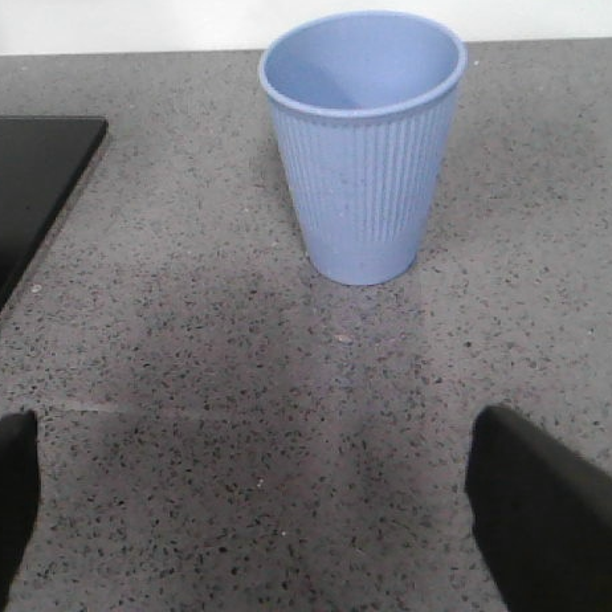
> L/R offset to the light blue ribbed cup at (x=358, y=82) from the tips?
Close to 4.8 centimeters to the right.
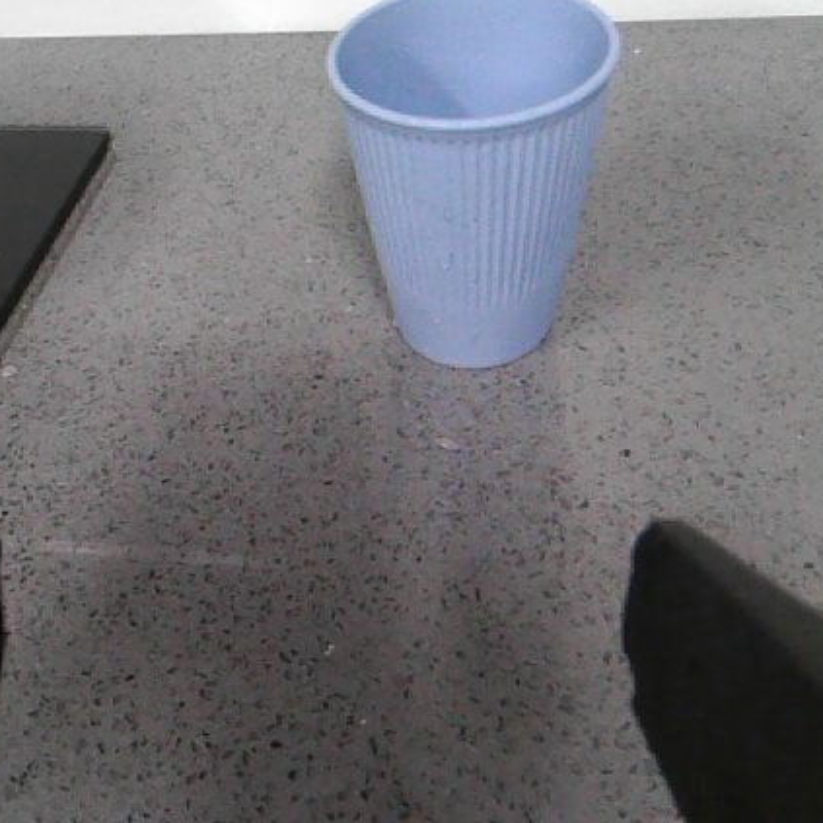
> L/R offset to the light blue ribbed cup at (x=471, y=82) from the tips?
Close to 5.1 centimeters to the right.
